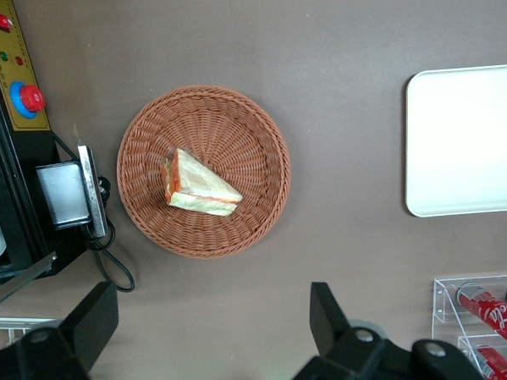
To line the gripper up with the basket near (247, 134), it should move 2.6cm to the right and 6.3cm up.
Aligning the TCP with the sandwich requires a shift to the left.
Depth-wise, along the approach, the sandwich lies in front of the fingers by 34.8cm.
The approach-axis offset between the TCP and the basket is 43.3cm.
